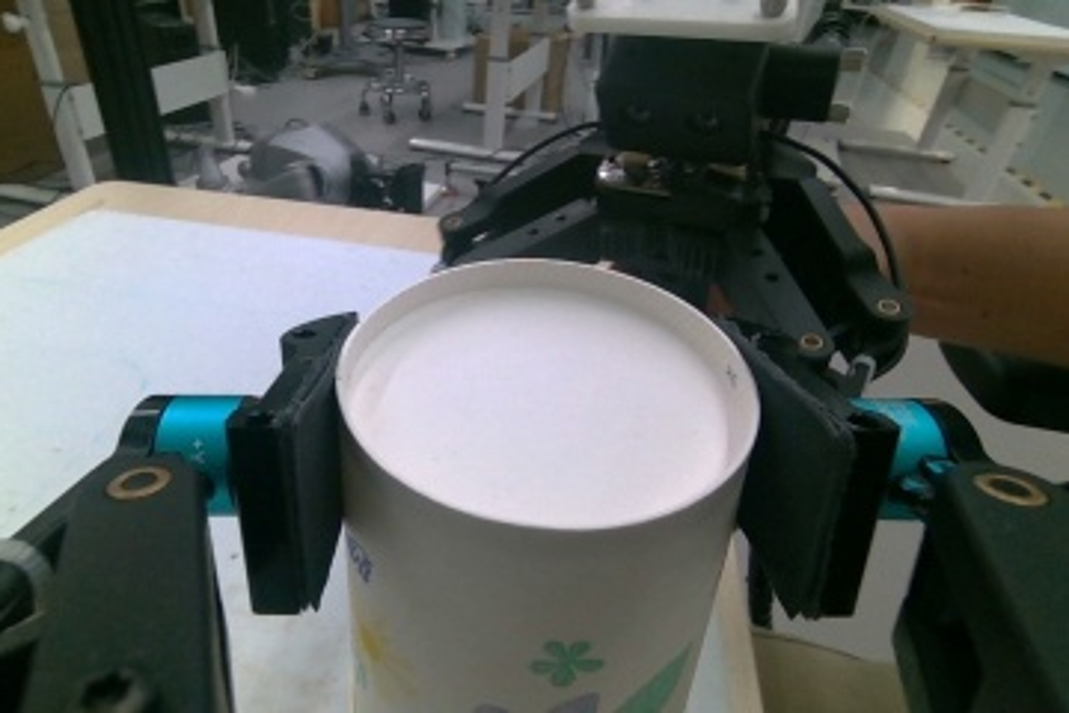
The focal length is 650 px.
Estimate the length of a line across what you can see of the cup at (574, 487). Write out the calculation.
True size ≈ 4.8 cm
Edge pixels: (345, 487), (737, 487)
Size in pixels = 737 - 345 = 392 px
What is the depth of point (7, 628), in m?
0.06
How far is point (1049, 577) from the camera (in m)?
0.06
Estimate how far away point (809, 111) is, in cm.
17.0
